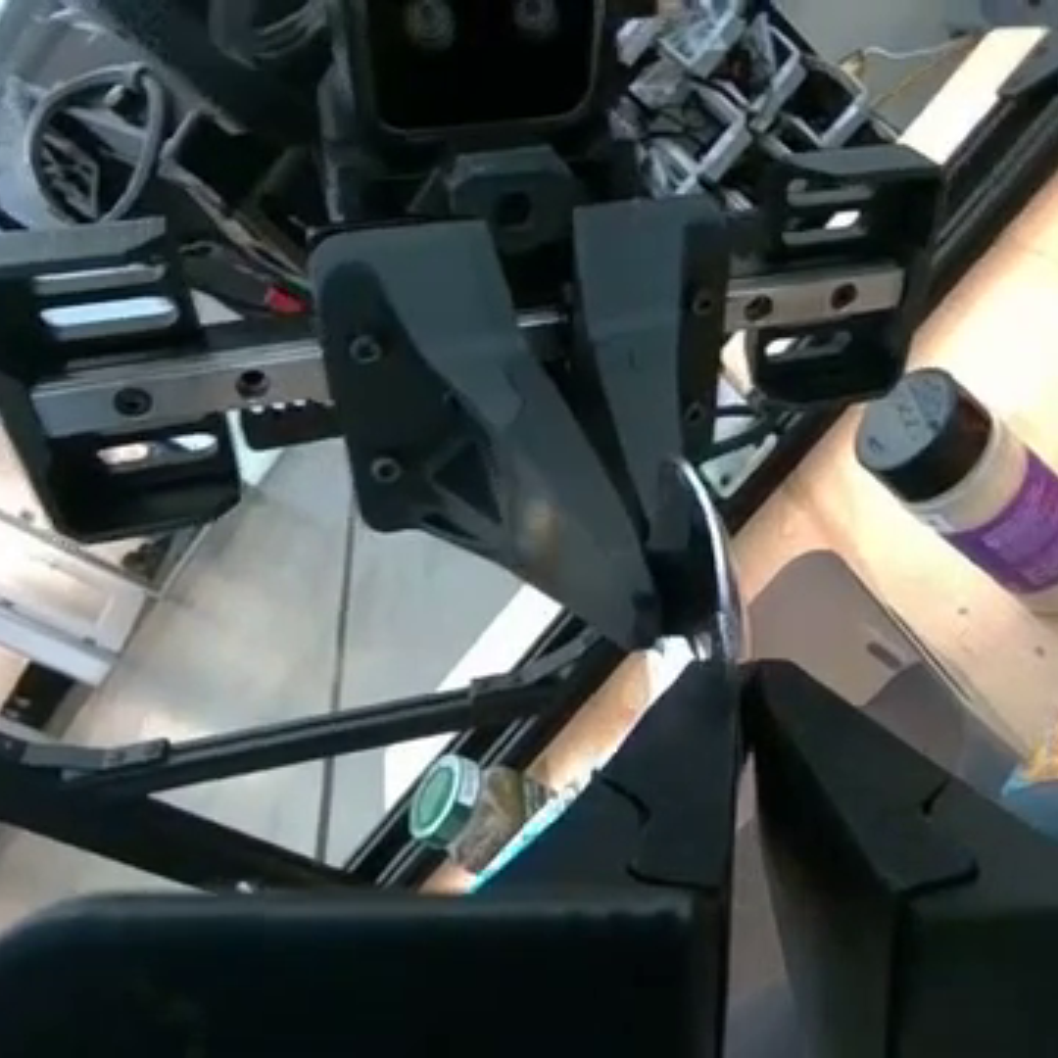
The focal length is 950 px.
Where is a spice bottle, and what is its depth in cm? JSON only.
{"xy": [938, 451], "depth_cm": 32.3}
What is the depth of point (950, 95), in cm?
65.5
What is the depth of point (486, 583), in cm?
293.6
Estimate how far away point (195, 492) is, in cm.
18.9
